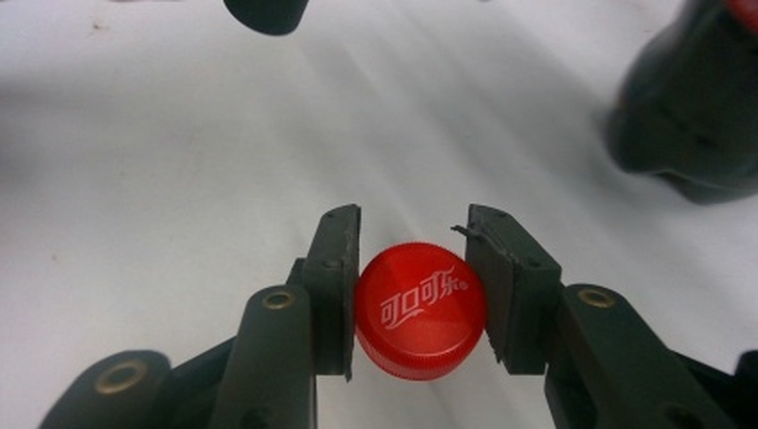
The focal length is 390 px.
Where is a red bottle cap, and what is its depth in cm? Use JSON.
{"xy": [421, 310], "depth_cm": 8.4}
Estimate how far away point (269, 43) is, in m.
0.186
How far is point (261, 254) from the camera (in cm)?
14.4
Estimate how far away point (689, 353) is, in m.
0.119
